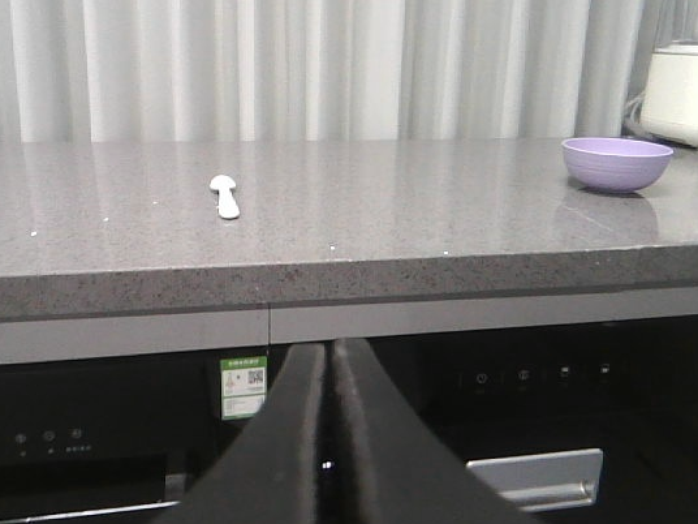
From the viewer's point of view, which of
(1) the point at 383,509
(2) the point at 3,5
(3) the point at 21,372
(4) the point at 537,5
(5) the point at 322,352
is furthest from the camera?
(4) the point at 537,5

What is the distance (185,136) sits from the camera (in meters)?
1.142

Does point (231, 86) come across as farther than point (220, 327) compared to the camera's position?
Yes

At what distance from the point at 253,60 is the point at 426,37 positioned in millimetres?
331

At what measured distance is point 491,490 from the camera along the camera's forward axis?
0.074 metres

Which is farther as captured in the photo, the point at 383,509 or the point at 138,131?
the point at 138,131

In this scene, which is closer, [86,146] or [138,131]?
[86,146]

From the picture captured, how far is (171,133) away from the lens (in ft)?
3.767

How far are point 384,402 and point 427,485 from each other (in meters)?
0.021

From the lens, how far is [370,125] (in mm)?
1219

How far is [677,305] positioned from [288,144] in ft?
2.222

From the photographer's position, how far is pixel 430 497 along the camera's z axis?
7.2cm

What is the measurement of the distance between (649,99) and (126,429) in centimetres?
108.7

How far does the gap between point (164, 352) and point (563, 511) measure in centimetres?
48.9

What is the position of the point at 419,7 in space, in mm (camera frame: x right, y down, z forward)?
(132, -472, 1172)

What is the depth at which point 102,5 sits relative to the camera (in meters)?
1.053

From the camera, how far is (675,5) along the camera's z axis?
1185mm

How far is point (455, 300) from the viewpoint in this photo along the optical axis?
636 millimetres

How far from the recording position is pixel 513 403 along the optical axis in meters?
0.697

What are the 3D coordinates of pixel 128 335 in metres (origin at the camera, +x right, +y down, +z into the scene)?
(-0.199, 0.066, 0.579)

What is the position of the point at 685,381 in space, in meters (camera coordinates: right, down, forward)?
(0.369, 0.130, 0.736)

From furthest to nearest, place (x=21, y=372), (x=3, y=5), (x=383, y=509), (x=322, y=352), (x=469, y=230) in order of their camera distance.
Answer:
(x=3, y=5), (x=469, y=230), (x=21, y=372), (x=322, y=352), (x=383, y=509)

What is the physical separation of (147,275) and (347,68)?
76.0cm
